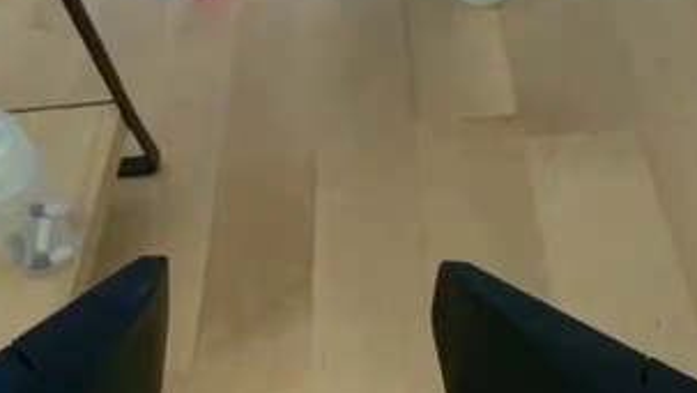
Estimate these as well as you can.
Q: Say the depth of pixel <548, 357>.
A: It's 7.7 cm away.
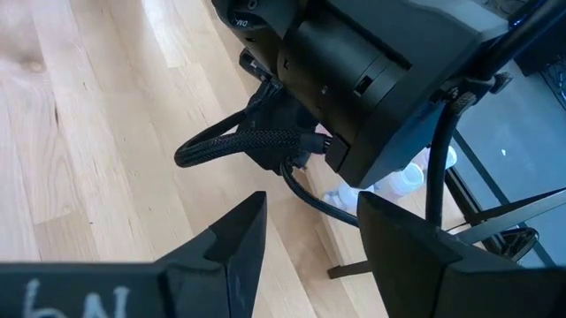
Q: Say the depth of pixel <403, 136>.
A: It's 10.2 cm away.
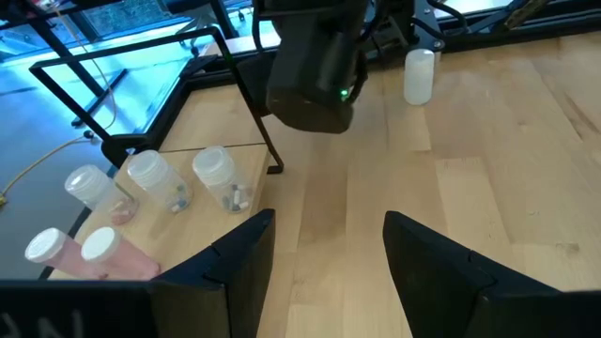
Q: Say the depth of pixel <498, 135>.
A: It's 32.7 cm away.
